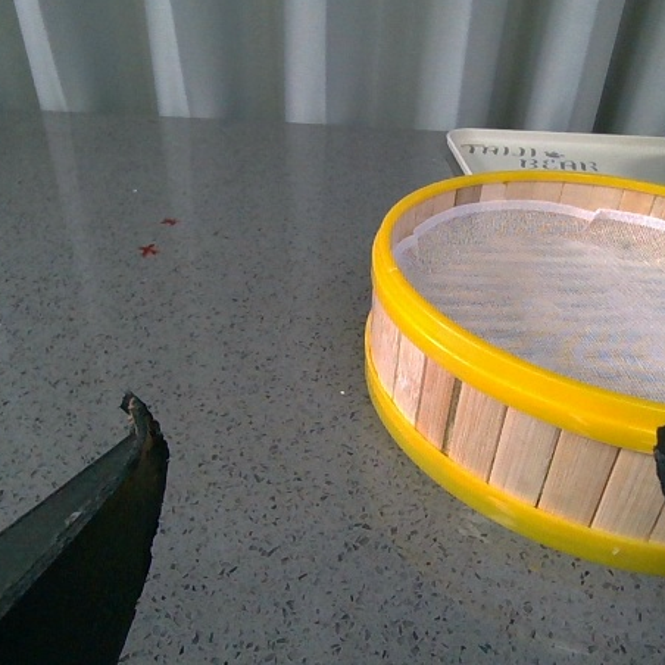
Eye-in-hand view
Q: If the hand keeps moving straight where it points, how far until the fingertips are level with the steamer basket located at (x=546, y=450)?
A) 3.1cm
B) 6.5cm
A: B
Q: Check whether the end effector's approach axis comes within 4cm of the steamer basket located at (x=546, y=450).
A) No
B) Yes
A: A
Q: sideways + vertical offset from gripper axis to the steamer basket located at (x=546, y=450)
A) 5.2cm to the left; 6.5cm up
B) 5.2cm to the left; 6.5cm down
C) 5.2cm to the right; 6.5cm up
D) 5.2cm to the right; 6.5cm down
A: D
